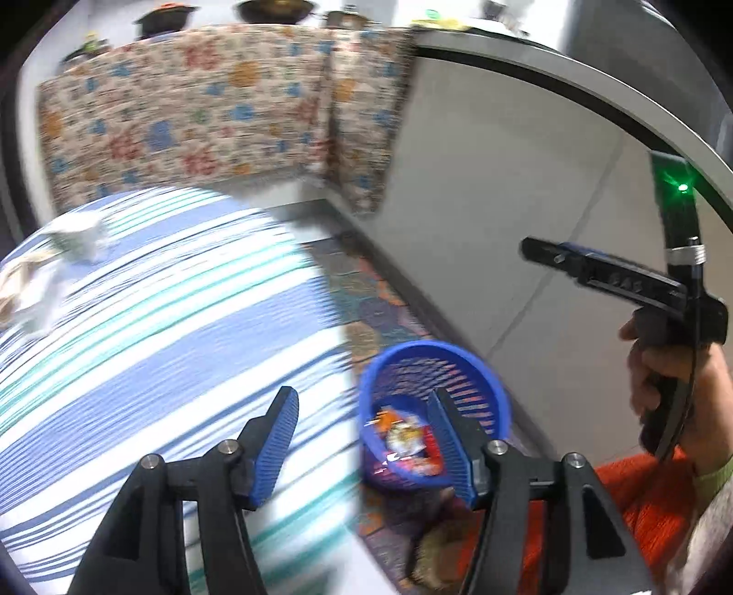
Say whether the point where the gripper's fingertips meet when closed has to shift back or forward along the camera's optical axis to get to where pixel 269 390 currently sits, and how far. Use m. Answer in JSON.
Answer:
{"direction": "forward", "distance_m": 0.031}

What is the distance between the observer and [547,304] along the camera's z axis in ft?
1.55

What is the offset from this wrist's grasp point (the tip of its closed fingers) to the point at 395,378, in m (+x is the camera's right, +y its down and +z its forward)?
(0.061, 0.077, 0.385)

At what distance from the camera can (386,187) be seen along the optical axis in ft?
2.47

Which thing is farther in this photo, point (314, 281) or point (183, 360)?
point (314, 281)

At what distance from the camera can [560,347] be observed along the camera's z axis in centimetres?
46.9

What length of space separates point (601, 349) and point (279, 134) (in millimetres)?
1019

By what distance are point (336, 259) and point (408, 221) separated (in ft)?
1.06

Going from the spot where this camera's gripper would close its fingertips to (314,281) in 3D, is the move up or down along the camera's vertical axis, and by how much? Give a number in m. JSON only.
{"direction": "up", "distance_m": 0.065}

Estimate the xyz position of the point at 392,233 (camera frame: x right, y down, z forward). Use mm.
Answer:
(89, -251, 810)

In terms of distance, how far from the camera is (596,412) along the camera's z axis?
16.37 inches

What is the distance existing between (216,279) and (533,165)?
0.52 m

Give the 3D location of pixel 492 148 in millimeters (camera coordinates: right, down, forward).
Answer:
(256, -335, 440)

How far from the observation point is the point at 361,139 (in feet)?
2.22

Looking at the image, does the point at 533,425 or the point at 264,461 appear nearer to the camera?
the point at 264,461

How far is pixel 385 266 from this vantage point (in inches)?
35.73

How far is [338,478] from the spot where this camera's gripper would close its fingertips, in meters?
0.05

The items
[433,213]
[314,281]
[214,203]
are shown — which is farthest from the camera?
[433,213]

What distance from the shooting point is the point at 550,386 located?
0.51 m

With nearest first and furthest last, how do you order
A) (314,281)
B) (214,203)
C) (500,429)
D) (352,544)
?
1. (352,544)
2. (314,281)
3. (214,203)
4. (500,429)

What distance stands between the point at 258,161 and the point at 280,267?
74.3cm

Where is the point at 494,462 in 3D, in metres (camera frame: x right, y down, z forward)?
(0.037, 0.040, 0.066)

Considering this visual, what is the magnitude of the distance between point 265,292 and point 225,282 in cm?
3.8

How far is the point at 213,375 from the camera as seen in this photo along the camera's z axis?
0.523 feet

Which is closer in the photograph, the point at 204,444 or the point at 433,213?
the point at 204,444

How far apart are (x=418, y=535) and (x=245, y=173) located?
1077 millimetres

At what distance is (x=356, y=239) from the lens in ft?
3.43
